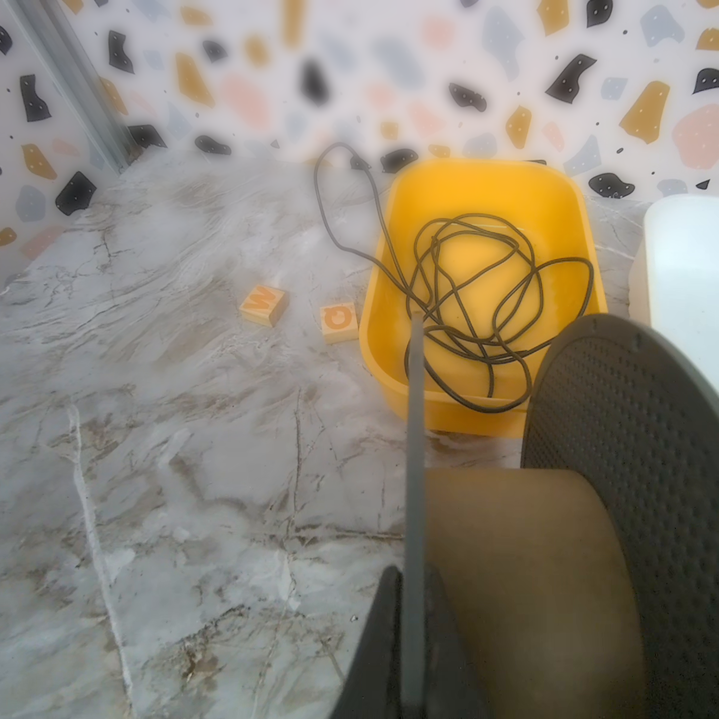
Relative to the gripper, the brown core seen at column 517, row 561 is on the right.
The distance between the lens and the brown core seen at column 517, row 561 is 0.116 metres.
